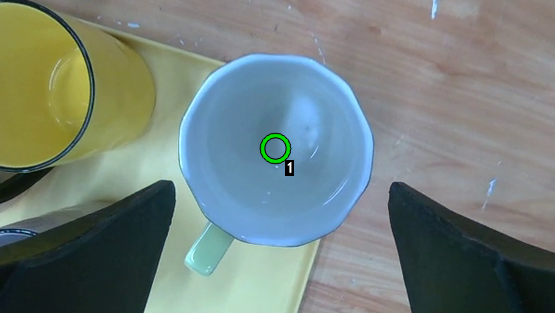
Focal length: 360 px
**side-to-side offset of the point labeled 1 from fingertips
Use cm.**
0.8 centimetres to the left

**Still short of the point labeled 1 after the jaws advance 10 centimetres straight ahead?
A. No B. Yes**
A

